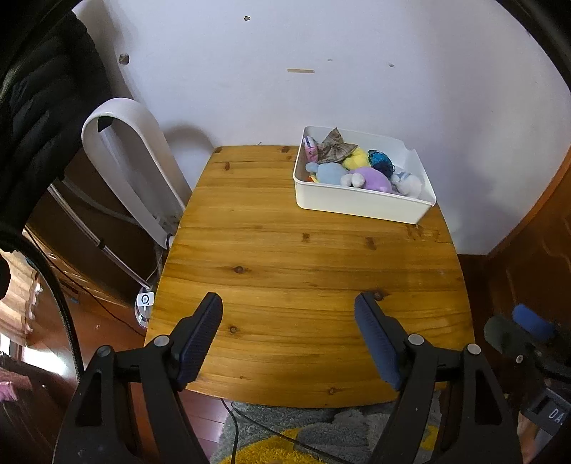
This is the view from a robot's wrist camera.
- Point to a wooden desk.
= (286, 257)
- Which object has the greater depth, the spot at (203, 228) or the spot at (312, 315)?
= spot at (203, 228)
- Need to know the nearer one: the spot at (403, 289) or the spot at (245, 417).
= spot at (245, 417)
